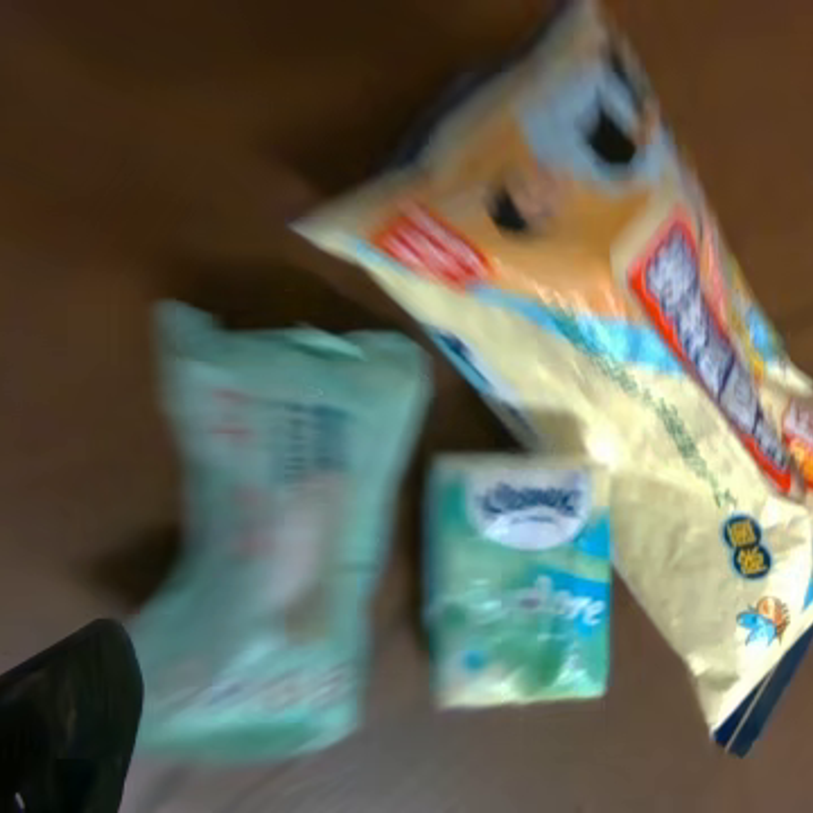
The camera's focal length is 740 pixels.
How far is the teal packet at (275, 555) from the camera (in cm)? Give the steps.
Real size ≈ 12.2 cm
Edge pixels: (258, 758), (295, 331)
Size in pixels = √((295 − 258)² + (758 − 331)²) = 429 px
Depth = focal length × real size ÷ size in pixels = 740 × 12.2 ÷ 429 = 21.0 cm
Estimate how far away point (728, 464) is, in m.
0.229
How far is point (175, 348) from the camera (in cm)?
19.4
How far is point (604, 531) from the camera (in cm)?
22.1
